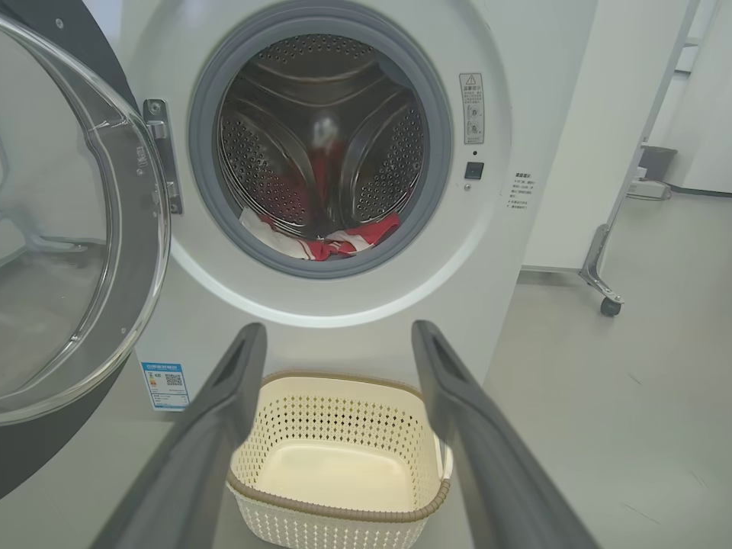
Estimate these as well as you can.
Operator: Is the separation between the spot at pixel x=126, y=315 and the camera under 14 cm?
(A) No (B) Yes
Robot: (A)
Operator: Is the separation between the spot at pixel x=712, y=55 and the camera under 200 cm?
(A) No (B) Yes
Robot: (A)
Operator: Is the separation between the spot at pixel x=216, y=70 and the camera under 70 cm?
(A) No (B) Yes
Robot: (B)
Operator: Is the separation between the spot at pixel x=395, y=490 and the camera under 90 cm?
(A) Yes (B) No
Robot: (A)
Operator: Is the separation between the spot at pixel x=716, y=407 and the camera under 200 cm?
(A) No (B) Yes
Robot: (B)
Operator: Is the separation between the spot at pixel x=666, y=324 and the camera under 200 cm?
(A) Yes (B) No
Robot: (A)
